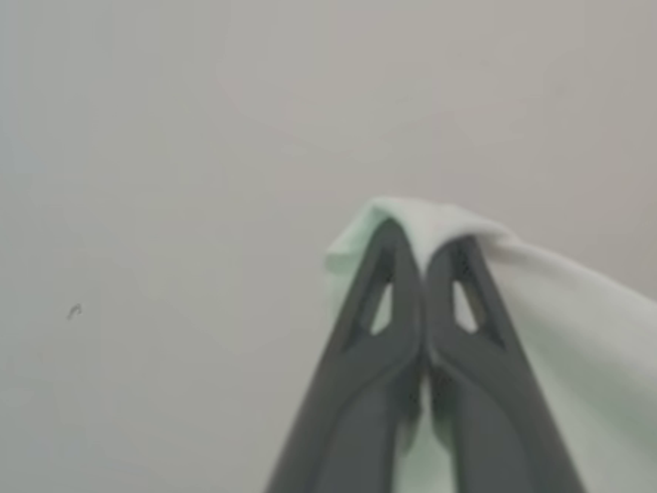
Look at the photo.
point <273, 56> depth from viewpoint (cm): 31.6
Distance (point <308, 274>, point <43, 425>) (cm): 14.6
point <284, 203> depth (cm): 34.2
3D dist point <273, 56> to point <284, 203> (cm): 6.8
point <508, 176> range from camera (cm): 34.3
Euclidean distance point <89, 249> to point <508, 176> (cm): 19.4
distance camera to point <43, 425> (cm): 38.4
